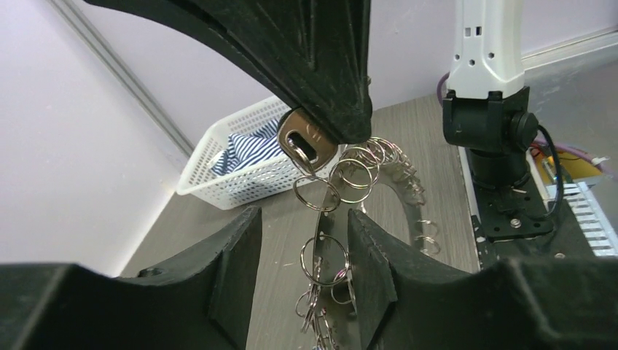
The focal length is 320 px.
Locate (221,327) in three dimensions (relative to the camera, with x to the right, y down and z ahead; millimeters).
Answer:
(-22, 38, 80)

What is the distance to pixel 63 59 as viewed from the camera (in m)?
0.69

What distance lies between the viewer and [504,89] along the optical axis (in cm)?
31.0

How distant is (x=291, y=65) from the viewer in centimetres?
11.2

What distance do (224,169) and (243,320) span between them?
0.63 m

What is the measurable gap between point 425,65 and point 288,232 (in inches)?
17.29

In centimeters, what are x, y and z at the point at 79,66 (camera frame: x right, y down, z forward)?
(-52.8, -25.3, 71.5)

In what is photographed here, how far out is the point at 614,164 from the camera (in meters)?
0.37

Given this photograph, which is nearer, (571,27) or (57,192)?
(571,27)

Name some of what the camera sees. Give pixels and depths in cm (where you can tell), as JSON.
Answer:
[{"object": "split ring", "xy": [318, 195]}, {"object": "silver key", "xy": [305, 143], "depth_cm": 12.5}]

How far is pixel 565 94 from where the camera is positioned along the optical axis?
1.585 ft

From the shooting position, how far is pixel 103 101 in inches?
29.56

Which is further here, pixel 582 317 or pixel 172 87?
pixel 172 87

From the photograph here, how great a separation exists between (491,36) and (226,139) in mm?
615

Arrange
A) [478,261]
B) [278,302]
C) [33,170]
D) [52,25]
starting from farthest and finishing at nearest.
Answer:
1. [52,25]
2. [33,170]
3. [278,302]
4. [478,261]

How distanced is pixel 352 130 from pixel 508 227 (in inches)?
13.21

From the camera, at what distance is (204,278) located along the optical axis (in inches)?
2.71

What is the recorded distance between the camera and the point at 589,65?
0.51 metres
